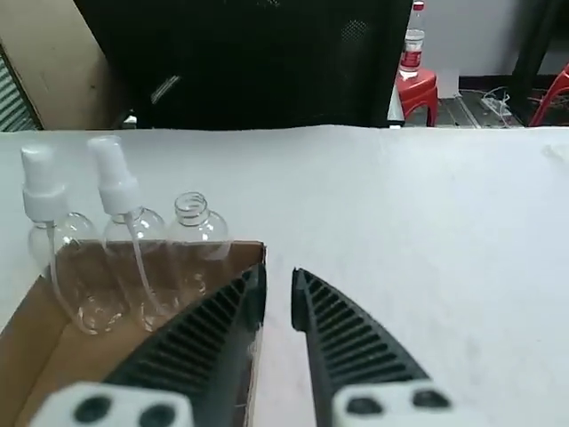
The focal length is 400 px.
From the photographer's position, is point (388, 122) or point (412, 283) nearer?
point (412, 283)

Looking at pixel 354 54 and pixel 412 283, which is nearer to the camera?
pixel 412 283

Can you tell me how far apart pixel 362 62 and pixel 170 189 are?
32.2cm

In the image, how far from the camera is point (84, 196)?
42.4 centimetres

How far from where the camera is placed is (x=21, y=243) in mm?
375

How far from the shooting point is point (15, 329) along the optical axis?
0.26 meters

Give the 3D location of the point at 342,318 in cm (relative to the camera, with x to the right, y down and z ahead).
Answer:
(1.3, 2.7, 10.5)

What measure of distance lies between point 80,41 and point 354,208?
117.5cm

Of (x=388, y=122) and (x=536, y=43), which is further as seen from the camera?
(x=536, y=43)

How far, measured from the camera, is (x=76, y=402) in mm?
72

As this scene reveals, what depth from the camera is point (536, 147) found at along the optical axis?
18.88 inches

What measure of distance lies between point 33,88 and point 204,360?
1.16 meters

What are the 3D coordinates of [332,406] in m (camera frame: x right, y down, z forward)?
(0.007, 0.035, 0.074)

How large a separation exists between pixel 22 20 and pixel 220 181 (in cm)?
88.9

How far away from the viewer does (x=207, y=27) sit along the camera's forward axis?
548mm

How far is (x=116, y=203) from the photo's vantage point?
22.8 cm

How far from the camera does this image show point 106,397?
7.3 centimetres

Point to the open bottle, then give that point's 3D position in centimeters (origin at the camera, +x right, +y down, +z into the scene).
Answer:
(196, 221), at (-5.6, 0.5, 23.2)
